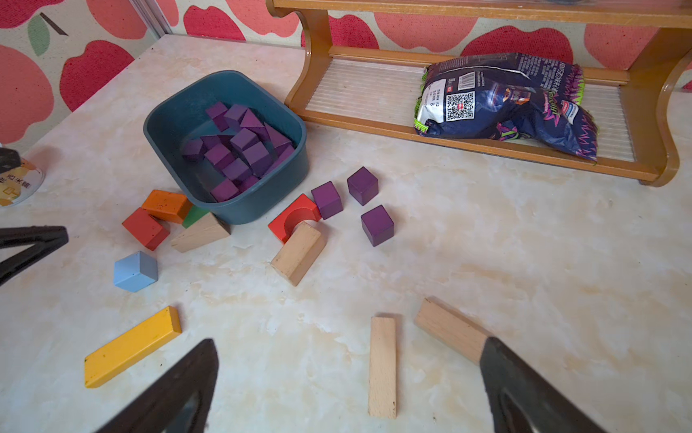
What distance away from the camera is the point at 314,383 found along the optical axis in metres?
0.27

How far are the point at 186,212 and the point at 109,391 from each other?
0.19 meters

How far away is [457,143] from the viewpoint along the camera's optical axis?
0.36 meters

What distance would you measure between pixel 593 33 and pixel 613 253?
32.2 centimetres

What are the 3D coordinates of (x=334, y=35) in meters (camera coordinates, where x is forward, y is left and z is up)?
(0.548, 0.024, 0.354)

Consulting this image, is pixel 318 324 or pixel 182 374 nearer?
pixel 182 374

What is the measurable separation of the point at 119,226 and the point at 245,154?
20.4 centimetres

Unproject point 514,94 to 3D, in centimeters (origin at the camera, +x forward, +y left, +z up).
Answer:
(30.4, -19.4, 13.0)

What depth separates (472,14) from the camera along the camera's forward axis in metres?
0.28

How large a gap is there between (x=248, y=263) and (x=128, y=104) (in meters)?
0.45

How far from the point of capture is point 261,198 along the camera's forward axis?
334 millimetres

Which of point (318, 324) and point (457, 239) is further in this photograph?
point (457, 239)

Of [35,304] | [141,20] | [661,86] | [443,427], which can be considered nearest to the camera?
[443,427]

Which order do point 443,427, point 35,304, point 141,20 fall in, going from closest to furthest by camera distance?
point 443,427 < point 35,304 < point 141,20

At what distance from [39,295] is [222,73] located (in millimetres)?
369

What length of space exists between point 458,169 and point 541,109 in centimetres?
11.0

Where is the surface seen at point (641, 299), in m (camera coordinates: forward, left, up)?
(0.274, -0.293, -0.076)

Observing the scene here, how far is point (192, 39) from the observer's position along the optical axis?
24.90 inches

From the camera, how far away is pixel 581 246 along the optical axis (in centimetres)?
30.4

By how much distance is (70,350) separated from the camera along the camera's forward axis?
0.31m

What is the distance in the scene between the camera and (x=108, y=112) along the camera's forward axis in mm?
521

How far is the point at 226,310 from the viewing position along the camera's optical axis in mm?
314

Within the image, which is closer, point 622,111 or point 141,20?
point 622,111
